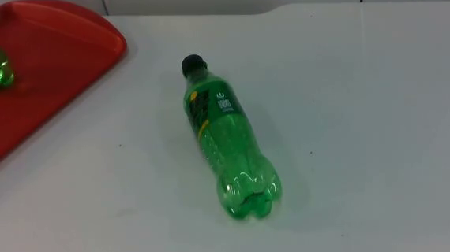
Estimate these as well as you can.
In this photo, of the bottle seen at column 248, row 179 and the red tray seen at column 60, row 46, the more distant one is the red tray.
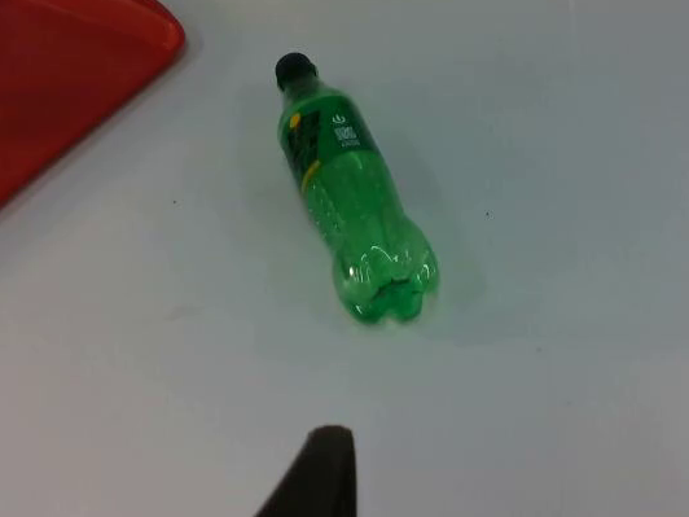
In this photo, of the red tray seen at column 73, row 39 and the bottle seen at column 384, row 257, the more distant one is the red tray.
